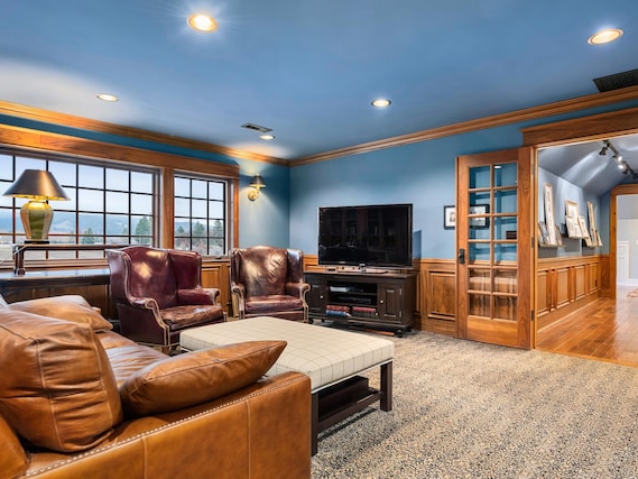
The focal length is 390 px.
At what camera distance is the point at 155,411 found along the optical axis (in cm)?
112

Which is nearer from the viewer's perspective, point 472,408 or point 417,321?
point 472,408

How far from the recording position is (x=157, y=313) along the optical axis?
343cm

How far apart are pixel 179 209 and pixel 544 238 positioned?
4877 millimetres

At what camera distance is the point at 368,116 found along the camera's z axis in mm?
4200

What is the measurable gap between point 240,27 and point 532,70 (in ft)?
7.27

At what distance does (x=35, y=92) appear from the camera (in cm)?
359

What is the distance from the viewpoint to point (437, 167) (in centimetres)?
469

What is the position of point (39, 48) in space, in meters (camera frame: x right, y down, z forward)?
(-1.95, -1.33, 2.80)

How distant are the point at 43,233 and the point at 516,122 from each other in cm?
466

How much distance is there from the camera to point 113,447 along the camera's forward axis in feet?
3.15

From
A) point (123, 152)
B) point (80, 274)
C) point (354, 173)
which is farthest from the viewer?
point (354, 173)

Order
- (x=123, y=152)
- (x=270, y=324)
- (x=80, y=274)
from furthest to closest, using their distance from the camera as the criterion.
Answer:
(x=123, y=152)
(x=80, y=274)
(x=270, y=324)

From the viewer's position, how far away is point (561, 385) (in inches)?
113

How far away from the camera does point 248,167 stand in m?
5.94

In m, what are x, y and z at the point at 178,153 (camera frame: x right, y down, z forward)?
(-1.82, -1.12, 5.18)

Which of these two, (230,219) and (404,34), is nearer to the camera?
(404,34)

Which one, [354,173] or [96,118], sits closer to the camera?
[96,118]

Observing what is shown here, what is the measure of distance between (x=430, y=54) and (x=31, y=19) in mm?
2574

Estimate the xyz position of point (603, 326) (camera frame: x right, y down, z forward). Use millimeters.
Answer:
(3680, 1130, 5010)

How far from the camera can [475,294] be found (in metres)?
4.24

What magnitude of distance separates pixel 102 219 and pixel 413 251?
3748mm

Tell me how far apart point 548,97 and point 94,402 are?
408 cm
